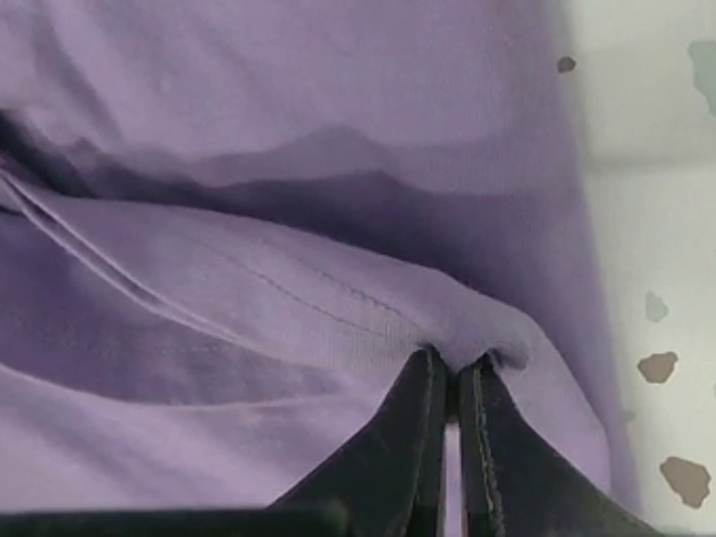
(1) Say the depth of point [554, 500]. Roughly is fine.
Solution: 80 mm
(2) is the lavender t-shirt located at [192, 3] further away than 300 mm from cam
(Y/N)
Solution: N
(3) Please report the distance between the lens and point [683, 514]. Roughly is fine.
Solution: 222 mm
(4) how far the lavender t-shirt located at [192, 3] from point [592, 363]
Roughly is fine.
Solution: 118 mm
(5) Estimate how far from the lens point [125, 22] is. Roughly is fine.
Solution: 168 mm
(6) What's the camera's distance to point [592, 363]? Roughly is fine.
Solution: 192 mm
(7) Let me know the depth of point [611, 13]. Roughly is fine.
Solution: 148 mm
